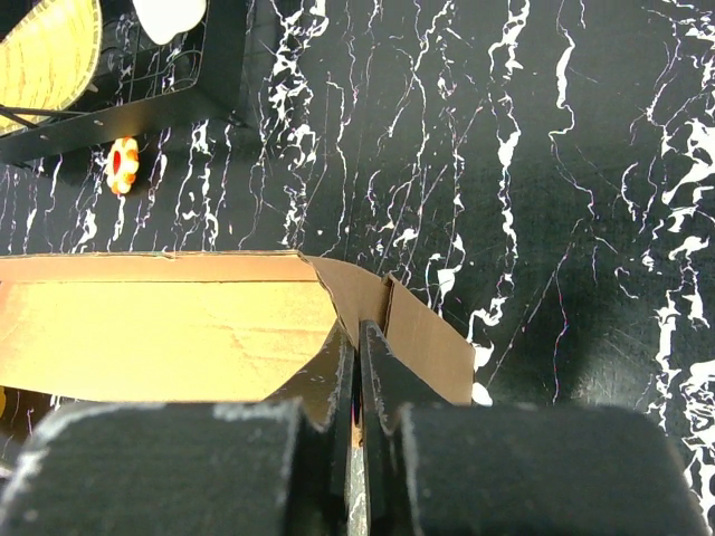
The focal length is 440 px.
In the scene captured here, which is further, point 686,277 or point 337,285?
point 686,277

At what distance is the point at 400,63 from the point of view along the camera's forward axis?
0.381m

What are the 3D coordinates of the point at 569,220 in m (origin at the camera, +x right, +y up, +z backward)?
(0.145, 0.037, -0.305)

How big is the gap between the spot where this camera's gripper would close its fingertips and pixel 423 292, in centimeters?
19.8

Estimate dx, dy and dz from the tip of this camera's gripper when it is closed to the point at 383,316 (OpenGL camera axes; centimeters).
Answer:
(0.9, 0.4, -0.3)

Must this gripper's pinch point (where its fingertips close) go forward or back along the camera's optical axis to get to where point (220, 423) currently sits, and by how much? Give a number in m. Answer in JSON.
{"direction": "back", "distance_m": 0.116}

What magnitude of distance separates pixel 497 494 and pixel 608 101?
1.148ft

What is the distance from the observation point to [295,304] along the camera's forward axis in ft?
0.575

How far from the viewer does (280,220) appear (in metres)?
0.407

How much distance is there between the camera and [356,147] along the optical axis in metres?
0.385

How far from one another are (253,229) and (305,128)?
107 mm

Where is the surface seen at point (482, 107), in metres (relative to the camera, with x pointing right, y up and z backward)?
(0.095, 0.130, -0.344)

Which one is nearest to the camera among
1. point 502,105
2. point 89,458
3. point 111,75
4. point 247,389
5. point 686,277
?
point 89,458

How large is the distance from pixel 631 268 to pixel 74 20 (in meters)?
0.637

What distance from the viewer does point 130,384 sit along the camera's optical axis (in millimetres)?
205

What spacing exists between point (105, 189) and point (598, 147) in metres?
0.522

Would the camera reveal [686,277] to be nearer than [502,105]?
Yes

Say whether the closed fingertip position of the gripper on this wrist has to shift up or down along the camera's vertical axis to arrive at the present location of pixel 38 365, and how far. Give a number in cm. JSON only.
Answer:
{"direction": "down", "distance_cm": 3.1}

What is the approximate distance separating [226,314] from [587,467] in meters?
0.175

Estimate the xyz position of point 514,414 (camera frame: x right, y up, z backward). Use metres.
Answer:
(0.012, -0.011, -0.034)

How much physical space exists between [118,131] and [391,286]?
0.441 meters

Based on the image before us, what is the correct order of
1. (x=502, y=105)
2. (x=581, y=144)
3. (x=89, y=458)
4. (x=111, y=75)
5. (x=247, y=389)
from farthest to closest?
(x=111, y=75) → (x=502, y=105) → (x=581, y=144) → (x=247, y=389) → (x=89, y=458)

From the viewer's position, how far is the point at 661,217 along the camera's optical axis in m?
0.282

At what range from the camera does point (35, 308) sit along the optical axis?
246 mm

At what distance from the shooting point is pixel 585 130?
0.310 metres

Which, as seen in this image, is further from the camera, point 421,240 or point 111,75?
point 111,75

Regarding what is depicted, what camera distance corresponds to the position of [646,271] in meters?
0.282
